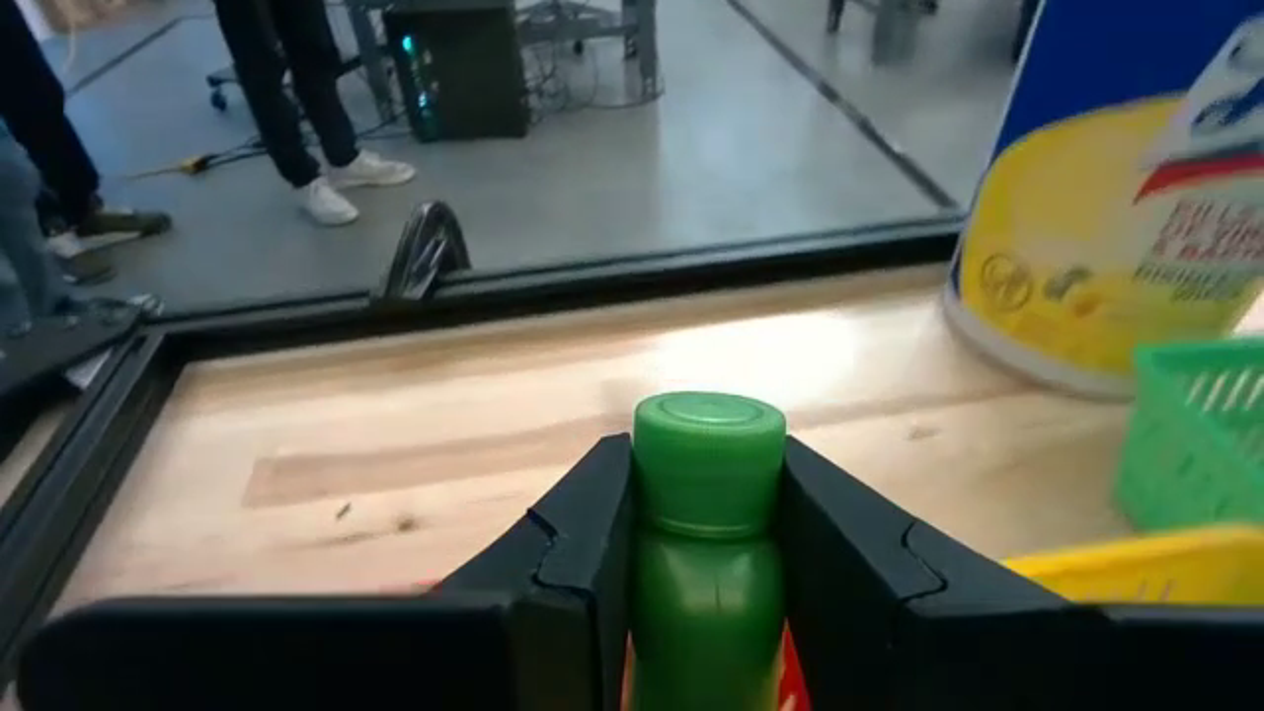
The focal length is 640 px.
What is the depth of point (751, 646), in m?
0.085
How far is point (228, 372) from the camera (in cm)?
29.7
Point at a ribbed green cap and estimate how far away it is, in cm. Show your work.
Location: (708, 435)
Edges: (638, 466), (781, 466)
Apparent span = 781 - 638 = 143 px
Physical span ≈ 2.0 cm
Distance = focal length × physical span / apparent span = 640 × 2.0 / 143 = 9.0 cm
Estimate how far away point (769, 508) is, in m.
0.089
